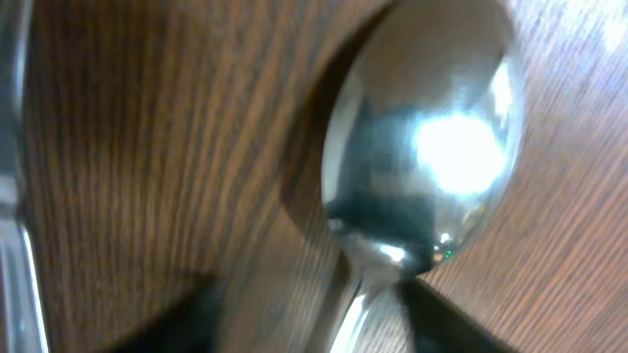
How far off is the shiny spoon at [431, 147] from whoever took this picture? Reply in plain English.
Roughly 7 cm from the viewpoint.
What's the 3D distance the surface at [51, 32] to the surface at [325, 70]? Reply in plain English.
Straight line: 6 cm.
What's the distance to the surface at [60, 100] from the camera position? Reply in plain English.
That's 7 cm.
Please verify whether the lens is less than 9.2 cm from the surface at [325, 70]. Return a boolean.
true
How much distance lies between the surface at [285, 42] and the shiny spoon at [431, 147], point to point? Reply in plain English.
Approximately 4 cm.
